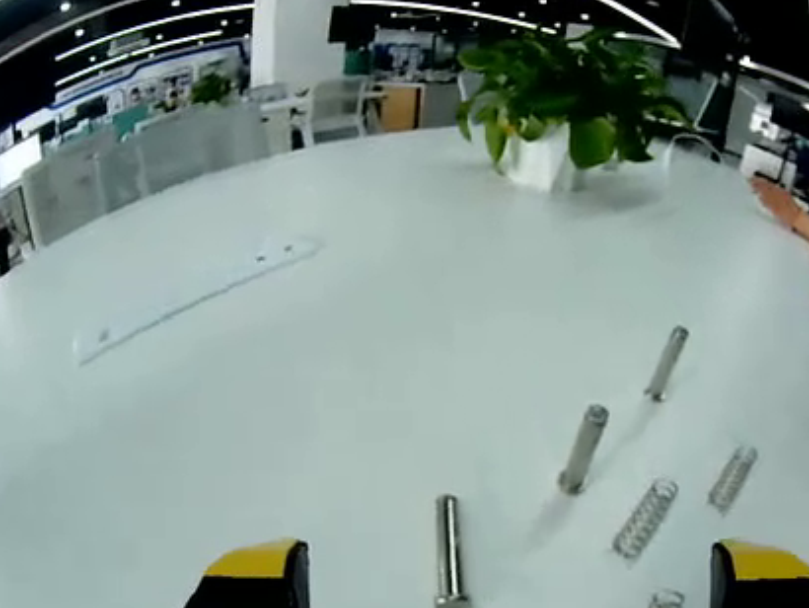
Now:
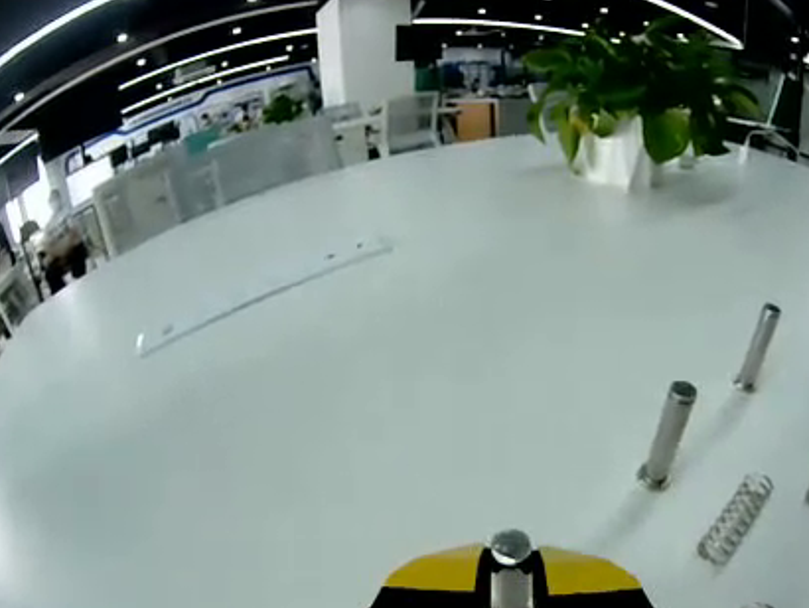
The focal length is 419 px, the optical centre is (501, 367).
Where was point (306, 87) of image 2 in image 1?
[236, 64]
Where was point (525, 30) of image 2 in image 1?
[461, 16]
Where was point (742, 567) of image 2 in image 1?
[651, 560]
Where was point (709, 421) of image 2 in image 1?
[621, 430]
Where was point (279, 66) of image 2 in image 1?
[211, 40]
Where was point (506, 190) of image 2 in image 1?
[430, 189]
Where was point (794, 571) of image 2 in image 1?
[699, 562]
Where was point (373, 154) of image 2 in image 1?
[297, 138]
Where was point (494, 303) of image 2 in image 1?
[420, 313]
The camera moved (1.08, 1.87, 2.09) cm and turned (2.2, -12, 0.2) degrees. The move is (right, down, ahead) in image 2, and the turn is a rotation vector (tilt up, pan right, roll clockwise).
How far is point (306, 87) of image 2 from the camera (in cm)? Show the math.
In image 1: (236, 64)
Lens distortion: too large to triangulate
Depth: about 443.9 cm
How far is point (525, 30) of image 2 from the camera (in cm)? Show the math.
In image 1: (461, 16)
Lens distortion: too large to triangulate
Depth: about 475.3 cm
